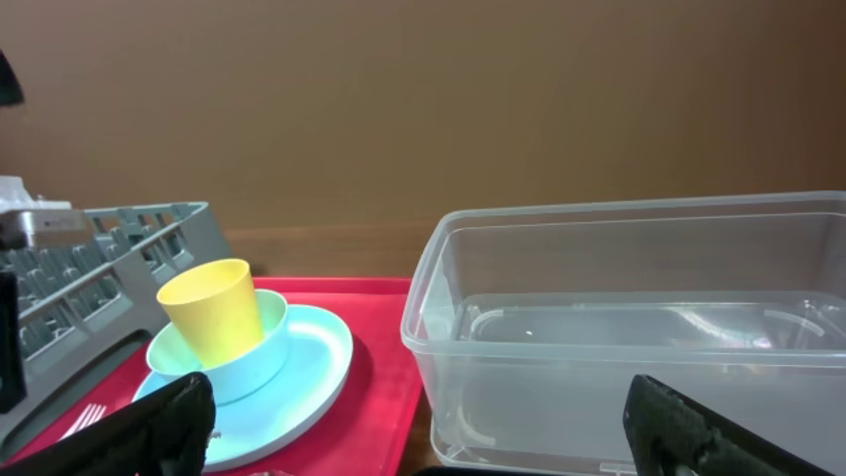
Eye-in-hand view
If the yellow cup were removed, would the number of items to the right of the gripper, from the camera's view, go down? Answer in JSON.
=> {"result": "no"}
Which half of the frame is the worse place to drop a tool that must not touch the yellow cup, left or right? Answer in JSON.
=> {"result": "left"}
